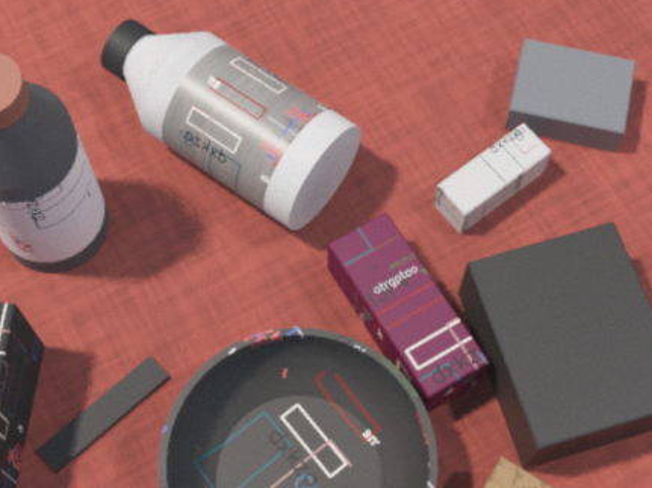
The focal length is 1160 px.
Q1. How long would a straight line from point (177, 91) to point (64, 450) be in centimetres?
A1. 17.8 cm

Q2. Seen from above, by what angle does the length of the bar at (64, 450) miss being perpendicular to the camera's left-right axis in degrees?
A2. 47 deg

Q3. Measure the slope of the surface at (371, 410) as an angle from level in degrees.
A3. 43 deg

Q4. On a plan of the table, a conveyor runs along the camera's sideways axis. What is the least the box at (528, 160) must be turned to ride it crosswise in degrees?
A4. 52 deg

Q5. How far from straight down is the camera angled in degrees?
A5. 23 deg

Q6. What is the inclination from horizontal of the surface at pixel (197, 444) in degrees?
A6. 49 deg

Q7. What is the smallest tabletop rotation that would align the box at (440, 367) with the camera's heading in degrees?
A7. 31 deg

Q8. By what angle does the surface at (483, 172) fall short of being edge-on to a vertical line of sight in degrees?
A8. 90 deg

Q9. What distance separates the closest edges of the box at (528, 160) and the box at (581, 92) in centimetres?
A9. 0.7 cm

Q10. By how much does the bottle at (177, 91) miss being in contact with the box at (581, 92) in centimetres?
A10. 7.9 cm

